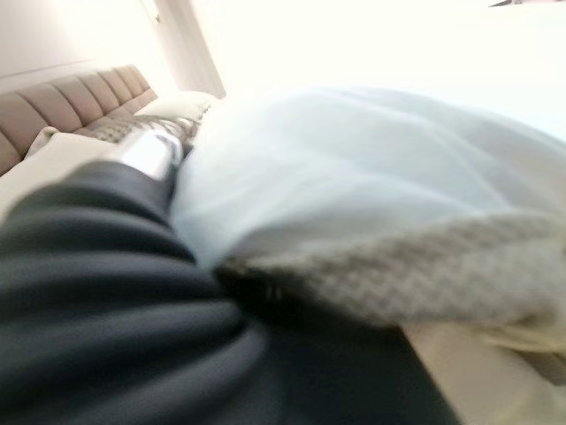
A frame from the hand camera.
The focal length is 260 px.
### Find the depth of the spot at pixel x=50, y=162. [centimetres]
79.4 cm

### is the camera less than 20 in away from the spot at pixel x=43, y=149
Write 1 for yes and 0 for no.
0

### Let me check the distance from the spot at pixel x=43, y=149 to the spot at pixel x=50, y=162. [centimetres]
11.0 cm

